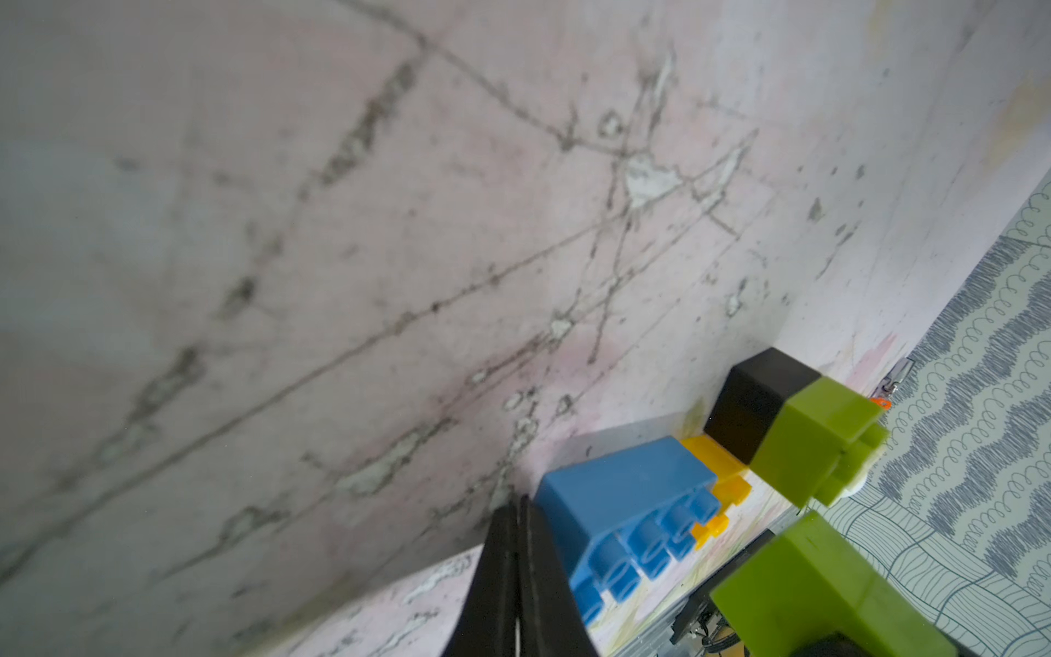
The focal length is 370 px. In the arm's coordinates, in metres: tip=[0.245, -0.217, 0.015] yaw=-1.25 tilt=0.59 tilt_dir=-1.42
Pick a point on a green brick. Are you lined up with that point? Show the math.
Green brick: pixel (808, 589)
Spot straight below the gripper: (511, 518)
Offset right in the image ~ 0.058 m
Offset up in the image ~ -0.011 m
Image right, in the arm's axes = (cos(yaw), sin(yaw)) = (cos(-1.25), sin(-1.25)) = (0.315, -0.949)
Image up, in the arm's axes = (-sin(yaw), cos(yaw)) = (0.949, 0.315)
Move = offset right * image right + offset up * image up = 0.058 * (0.315, -0.949) + (-0.011) * (0.949, 0.315) = (0.008, -0.059) m
New position = tip + move = (0.245, -0.217) + (0.008, -0.059) = (0.253, -0.276) m
Distance to move = sqrt(0.008**2 + (-0.059)**2) = 0.060 m
Lined up (within 0.02 m)? 0.060 >= 0.02, so no
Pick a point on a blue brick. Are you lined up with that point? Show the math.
Blue brick: pixel (622, 505)
Spot straight below the gripper: (511, 518)
Offset right in the image ~ 0.023 m
Offset up in the image ~ 0.006 m
Image right, in the arm's axes = (cos(yaw), sin(yaw)) = (cos(-1.25), sin(-1.25)) = (0.315, -0.949)
Image up, in the arm's axes = (-sin(yaw), cos(yaw)) = (0.949, 0.315)
Move = offset right * image right + offset up * image up = 0.023 * (0.315, -0.949) + 0.006 * (0.949, 0.315) = (0.013, -0.020) m
New position = tip + move = (0.245, -0.217) + (0.013, -0.020) = (0.258, -0.237) m
Distance to move = sqrt(0.013**2 + (-0.020)**2) = 0.024 m
Lined up (within 0.02 m)? 0.024 >= 0.02, so no
